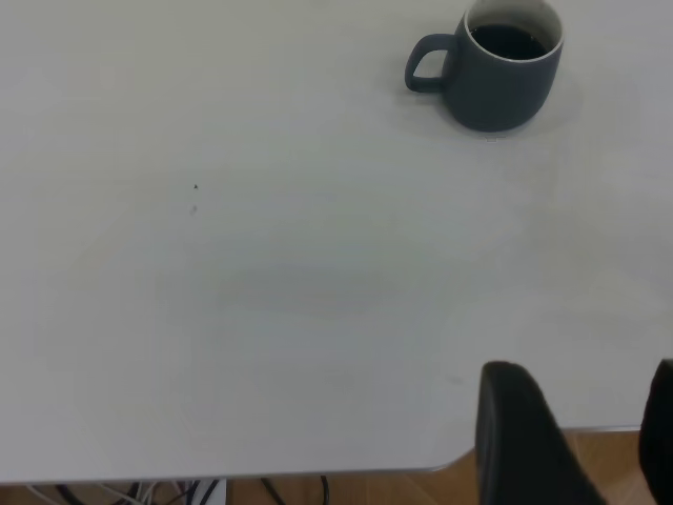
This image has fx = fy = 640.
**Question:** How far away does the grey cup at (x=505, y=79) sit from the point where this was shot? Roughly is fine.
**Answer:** 53 cm

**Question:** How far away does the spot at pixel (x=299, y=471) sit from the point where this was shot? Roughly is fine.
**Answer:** 46 cm

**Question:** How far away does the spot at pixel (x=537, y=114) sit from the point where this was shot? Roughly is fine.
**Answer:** 61 cm

